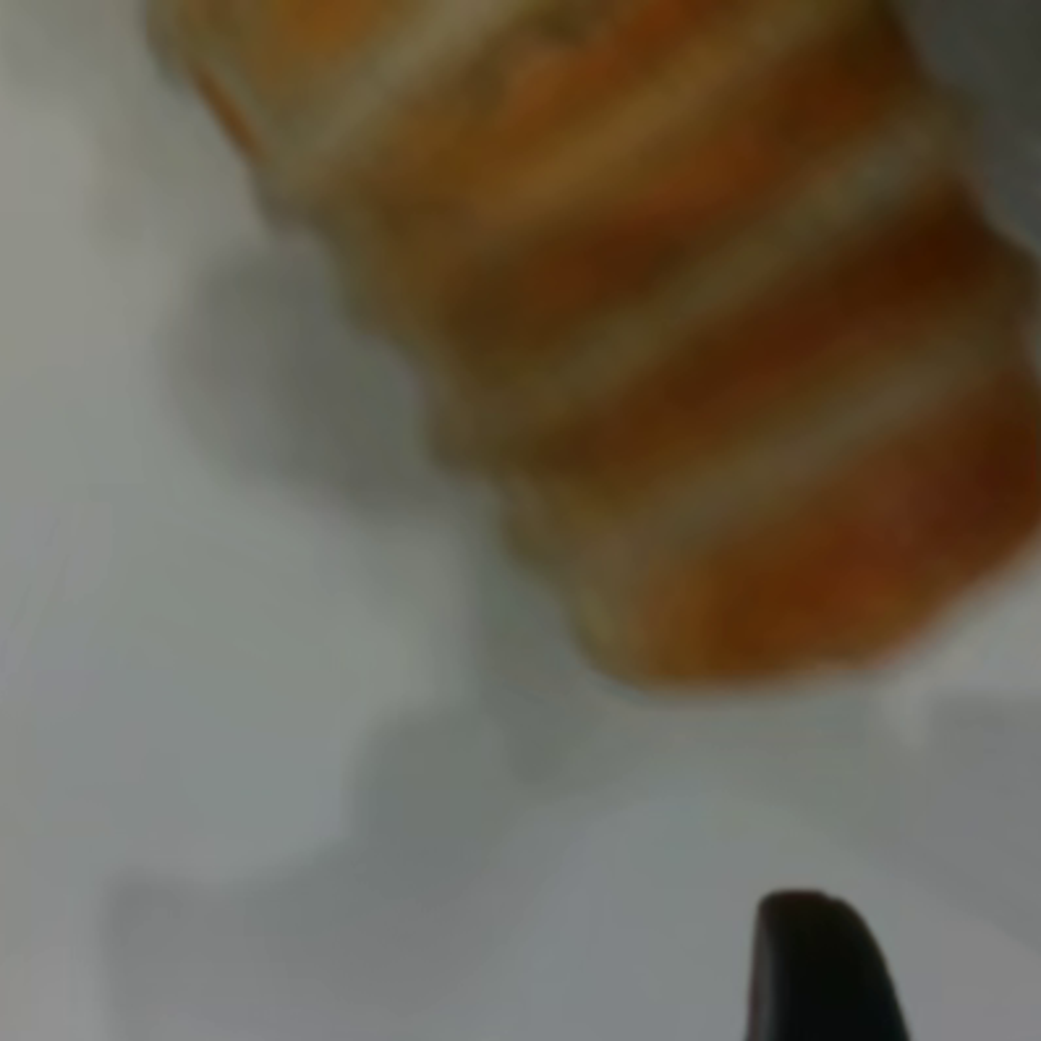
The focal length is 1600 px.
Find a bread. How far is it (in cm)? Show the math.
Position in the image: (691, 341)
Edges: (428, 391), (912, 47)
Apparent size = √((912 - 428)² + (391 - 47)²) = 594 px
Real size ≈ 5.7 cm
Distance from the camera = focal length × real size / apparent size = 1600 × 5.7 / 594 = 15.4 cm
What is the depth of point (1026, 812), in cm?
20.5
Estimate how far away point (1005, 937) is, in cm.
20.7
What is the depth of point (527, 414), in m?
0.154
